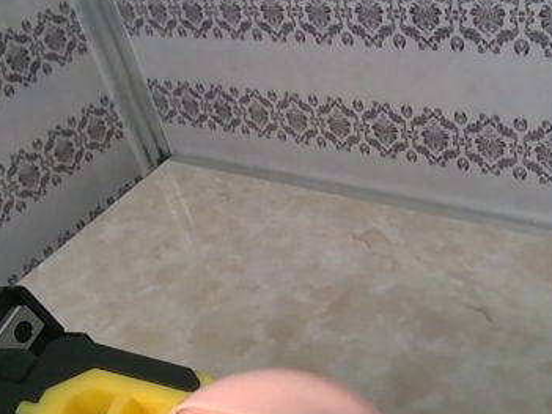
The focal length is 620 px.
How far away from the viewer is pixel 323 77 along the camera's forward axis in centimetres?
69.5

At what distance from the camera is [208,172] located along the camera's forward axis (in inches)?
33.33

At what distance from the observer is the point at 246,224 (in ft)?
2.387

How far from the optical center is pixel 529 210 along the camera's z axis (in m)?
0.634

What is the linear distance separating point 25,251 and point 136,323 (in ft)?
0.896

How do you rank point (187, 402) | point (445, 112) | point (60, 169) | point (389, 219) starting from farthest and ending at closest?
point (60, 169) → point (389, 219) → point (445, 112) → point (187, 402)

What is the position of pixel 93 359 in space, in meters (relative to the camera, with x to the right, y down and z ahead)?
(-0.043, 0.036, 0.146)

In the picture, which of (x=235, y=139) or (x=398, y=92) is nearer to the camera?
(x=398, y=92)

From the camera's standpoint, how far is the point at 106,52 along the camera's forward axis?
2.807 feet

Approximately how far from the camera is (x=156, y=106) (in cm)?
90.9

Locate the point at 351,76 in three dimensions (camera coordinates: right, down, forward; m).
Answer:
(0.082, -0.140, 0.671)

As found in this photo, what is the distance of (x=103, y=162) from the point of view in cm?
90.0

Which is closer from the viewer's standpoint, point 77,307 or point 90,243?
point 77,307

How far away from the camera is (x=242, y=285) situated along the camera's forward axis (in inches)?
25.31

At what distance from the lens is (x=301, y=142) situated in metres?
0.778

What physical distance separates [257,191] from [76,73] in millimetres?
295

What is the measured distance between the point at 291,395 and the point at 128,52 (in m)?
0.817

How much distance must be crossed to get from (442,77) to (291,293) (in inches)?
10.20

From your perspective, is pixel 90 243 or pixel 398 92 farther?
pixel 90 243

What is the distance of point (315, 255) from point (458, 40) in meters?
0.255

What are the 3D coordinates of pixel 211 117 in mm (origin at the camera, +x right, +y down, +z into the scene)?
(-87, -121, 851)

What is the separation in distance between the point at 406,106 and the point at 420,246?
0.149m

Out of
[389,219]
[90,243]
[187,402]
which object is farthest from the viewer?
[90,243]
